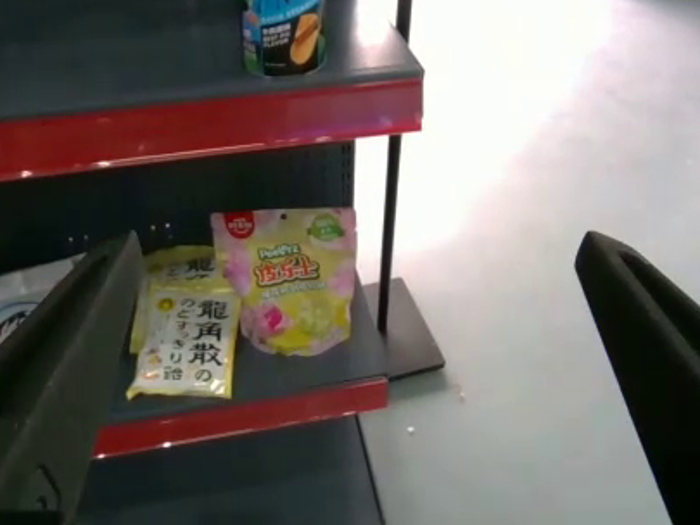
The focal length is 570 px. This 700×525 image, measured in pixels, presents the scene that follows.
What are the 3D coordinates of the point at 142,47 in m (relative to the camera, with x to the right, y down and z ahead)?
(-0.176, -0.183, 0.480)

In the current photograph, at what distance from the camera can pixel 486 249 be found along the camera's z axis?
1740 mm

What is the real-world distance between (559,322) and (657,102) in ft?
4.318

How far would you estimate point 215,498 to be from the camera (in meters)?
1.032

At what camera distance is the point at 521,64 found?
2503 mm

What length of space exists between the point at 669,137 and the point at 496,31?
0.932 m

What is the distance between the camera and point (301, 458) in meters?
1.095

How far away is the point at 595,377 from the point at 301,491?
0.796m

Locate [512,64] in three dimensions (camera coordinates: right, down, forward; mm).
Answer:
(691, -842, 2502)

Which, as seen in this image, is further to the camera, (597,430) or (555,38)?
(555,38)

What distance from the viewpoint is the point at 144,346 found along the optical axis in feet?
2.424

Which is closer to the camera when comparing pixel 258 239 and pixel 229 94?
pixel 229 94

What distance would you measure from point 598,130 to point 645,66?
582mm

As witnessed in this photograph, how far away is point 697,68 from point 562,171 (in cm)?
105.8

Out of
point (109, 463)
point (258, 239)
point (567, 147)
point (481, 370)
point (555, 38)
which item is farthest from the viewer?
point (555, 38)

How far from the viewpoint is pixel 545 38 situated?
2.686 m

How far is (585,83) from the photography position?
2431 millimetres

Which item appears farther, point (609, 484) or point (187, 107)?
point (609, 484)

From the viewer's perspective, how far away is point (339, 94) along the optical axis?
0.429 meters

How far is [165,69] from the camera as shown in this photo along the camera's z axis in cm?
44.4

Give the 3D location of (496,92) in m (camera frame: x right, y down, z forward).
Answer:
(0.587, -0.680, 2.344)

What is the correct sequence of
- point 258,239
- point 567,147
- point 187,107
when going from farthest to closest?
point 567,147, point 258,239, point 187,107

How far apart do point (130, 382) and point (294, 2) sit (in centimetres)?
52.4
